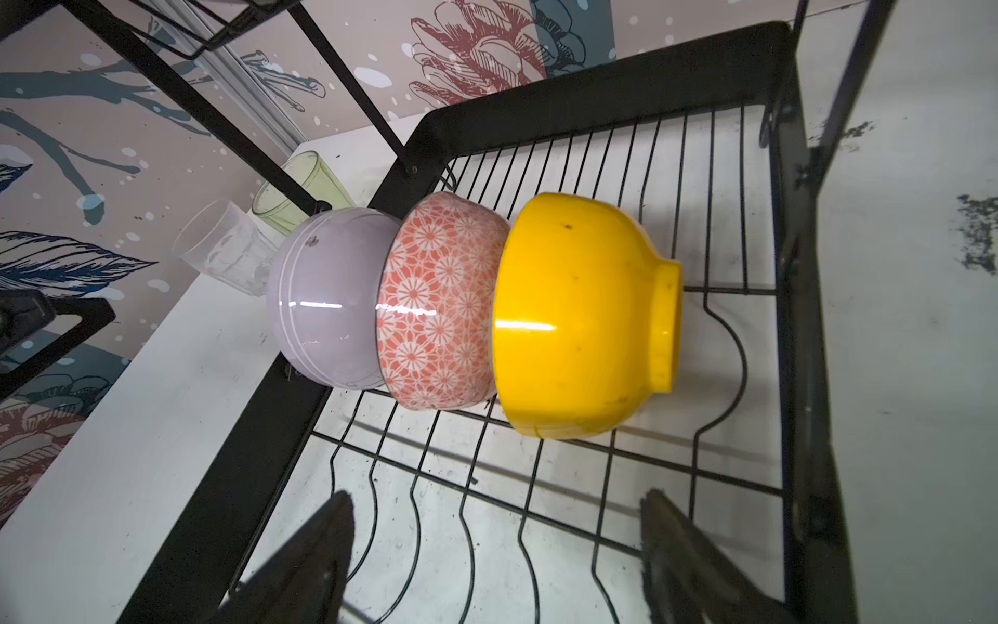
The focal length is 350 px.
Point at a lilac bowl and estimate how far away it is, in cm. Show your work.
Position in the image: (327, 265)
Opposite edges: (319, 382), (338, 210)
Size in pixels = √((338 - 319)² + (382 - 210)²) = 173 px
Physical size ≈ 9.6 cm
Distance from the camera = focal length × physical size / size in pixels = 350 × 9.6 / 173 = 19.4 cm
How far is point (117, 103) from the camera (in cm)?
51.9
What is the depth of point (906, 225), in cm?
18.9
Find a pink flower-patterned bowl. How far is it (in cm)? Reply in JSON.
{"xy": [442, 267], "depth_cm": 15.1}
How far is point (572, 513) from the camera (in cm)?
17.9
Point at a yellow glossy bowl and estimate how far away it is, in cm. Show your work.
Position in the image: (587, 308)
Opposite edges: (493, 310), (680, 327)
Size in pixels = √((680 - 493)² + (327 - 310)²) = 188 px
Physical size ≈ 6.8 cm
Distance from the camera = focal length × physical size / size in pixels = 350 × 6.8 / 188 = 12.7 cm
